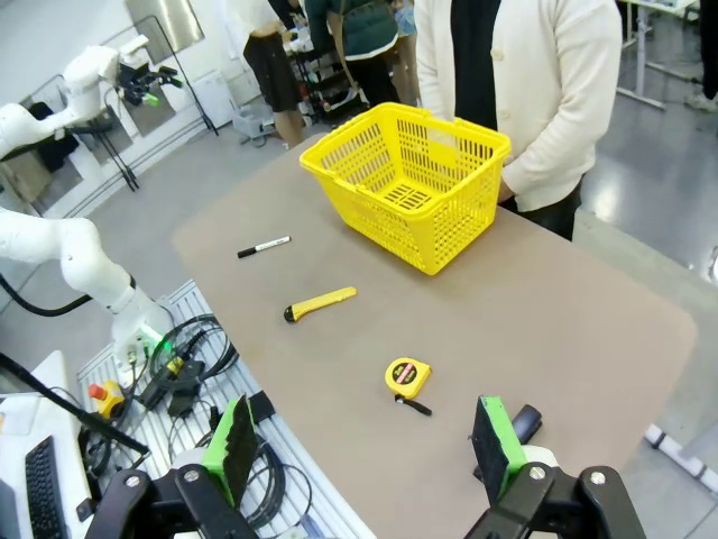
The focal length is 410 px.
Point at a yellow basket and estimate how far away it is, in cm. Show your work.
Location: (412, 179)
Endpoints: (368, 236), (438, 120)
Size in pixels = √((438 − 368)² + (236 − 120)²) = 135 px
Real size ≈ 27.5 cm
Distance = focal length × real size / size in pixels = 410 × 27.5 / 135 = 83.5 cm
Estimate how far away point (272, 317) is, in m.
0.789
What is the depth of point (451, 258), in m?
0.733
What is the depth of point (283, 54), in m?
2.188
